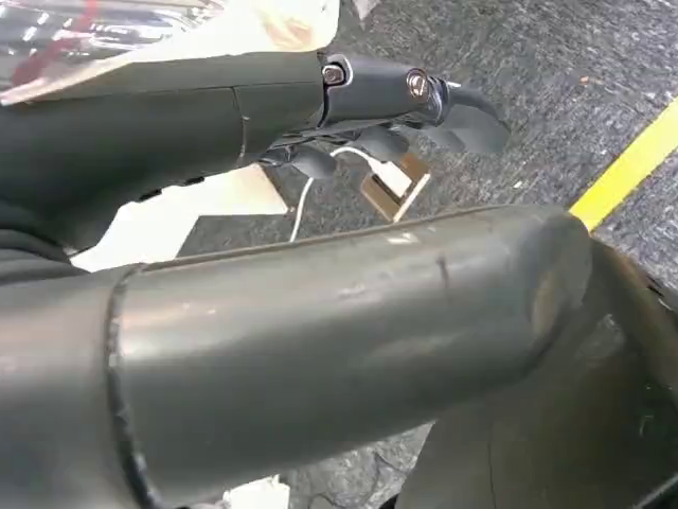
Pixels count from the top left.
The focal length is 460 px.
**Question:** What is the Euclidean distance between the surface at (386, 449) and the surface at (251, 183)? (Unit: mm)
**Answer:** 580 millimetres

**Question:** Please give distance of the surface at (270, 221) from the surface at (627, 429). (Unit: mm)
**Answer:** 986 millimetres

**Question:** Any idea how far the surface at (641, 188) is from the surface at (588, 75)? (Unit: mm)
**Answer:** 180 millimetres

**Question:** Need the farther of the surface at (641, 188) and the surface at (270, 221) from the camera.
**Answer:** the surface at (270, 221)

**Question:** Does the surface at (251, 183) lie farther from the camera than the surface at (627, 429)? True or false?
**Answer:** true

